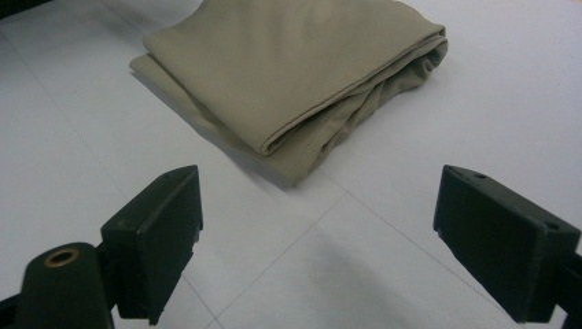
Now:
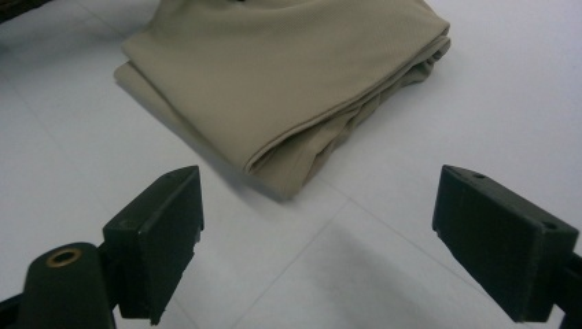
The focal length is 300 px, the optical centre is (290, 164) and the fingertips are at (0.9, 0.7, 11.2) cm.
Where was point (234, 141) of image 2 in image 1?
[251, 124]
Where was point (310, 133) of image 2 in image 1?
[319, 123]
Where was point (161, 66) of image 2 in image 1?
[182, 57]
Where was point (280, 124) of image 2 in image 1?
[295, 108]
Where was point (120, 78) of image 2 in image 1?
[136, 69]
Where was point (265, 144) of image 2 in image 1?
[282, 126]
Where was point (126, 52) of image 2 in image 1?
[147, 45]
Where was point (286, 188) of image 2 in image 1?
[293, 173]
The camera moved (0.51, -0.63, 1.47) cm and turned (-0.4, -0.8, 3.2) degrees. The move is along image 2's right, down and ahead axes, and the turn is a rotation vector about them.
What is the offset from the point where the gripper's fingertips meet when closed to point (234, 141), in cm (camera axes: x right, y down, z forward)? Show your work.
In image 1: (251, 124)
Lens distortion: small, but the point shifts too little to triangulate reliably
Estimated depth ≈ 15.2 cm
Right of the camera = (x − centre x) × depth / focal length = (234 − 290) × 15.2 / 300 = -2.8 cm
Down from the camera = (y − centre y) × depth / focal length = (141 − 164) × 15.2 / 300 = -1.2 cm
From the fingertips = (right, down, depth) − fingertips = (-2.8, -1.2, 15.2) − (0.9, 0.7, 11.2) = (-3.7, -1.9, 4.0) cm
Between the fingers? no
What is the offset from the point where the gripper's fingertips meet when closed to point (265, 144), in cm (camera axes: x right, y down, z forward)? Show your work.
In image 1: (282, 126)
Lens distortion: small, but the point shifts too little to triangulate reliably
Estimated depth ≈ 14.4 cm
Right of the camera = (x − centre x) × depth / focal length = (265 − 290) × 14.4 / 300 = -1.2 cm
Down from the camera = (y − centre y) × depth / focal length = (144 − 164) × 14.4 / 300 = -1.0 cm
From the fingertips = (right, down, depth) − fingertips = (-1.2, -1.0, 14.4) − (0.9, 0.7, 11.2) = (-2.1, -1.7, 3.2) cm
Between the fingers? no
